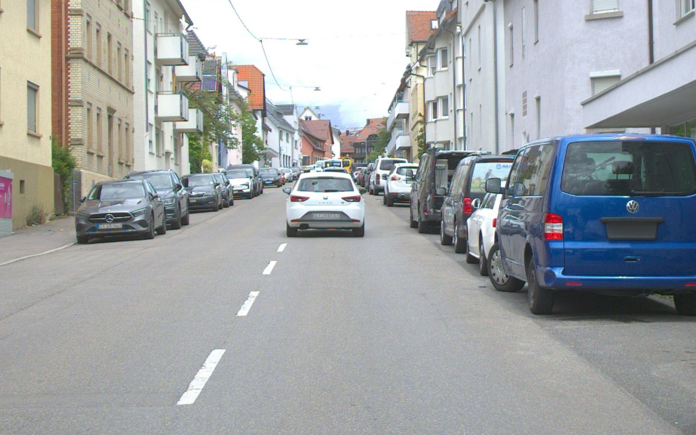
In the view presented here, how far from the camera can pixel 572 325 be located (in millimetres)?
15675

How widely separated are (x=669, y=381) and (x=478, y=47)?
58.8 meters

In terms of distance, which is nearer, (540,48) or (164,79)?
(540,48)

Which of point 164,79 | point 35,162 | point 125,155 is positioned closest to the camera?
point 35,162

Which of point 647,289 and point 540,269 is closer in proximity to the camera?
point 647,289

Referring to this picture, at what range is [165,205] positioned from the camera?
36.5m

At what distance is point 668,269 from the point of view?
619 inches

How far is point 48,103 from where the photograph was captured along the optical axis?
147ft

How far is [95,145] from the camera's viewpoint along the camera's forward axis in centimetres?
5240

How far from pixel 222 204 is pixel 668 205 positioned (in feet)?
138

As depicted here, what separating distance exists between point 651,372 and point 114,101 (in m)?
46.2

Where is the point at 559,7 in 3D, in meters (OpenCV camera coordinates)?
(6.04, -5.96, 43.65)

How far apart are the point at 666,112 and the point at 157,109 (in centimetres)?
4603

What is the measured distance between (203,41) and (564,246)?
61.4 m

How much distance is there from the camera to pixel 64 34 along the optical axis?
4657 cm

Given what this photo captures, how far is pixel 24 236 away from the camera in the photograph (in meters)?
38.3

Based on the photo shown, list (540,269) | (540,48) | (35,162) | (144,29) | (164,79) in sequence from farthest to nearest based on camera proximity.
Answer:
(164,79) > (144,29) > (540,48) > (35,162) > (540,269)

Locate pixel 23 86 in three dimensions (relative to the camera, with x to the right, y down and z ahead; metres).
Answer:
(-8.64, -3.46, 40.83)

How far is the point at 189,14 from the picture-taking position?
79444 millimetres

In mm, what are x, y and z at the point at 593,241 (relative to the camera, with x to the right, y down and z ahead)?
(2522, 245, 15731)

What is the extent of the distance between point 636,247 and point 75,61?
128 ft

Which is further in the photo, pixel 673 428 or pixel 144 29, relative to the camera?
pixel 144 29

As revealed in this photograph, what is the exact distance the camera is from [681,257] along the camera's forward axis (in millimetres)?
15714
